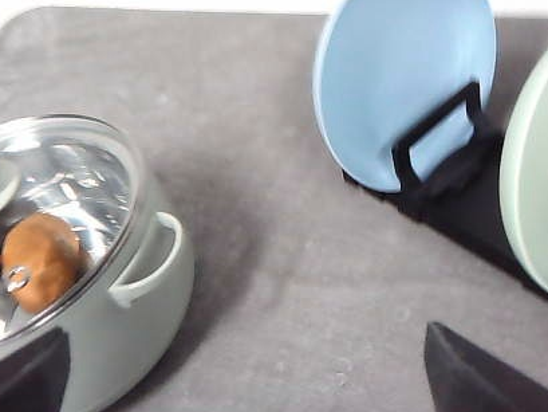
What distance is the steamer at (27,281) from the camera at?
18.7 in
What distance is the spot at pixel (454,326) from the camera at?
18.5 in
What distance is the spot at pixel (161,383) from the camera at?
19.4 in
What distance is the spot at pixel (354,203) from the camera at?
22.7 in
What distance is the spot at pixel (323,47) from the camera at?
18.0 in
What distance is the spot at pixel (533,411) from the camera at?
3.6 in
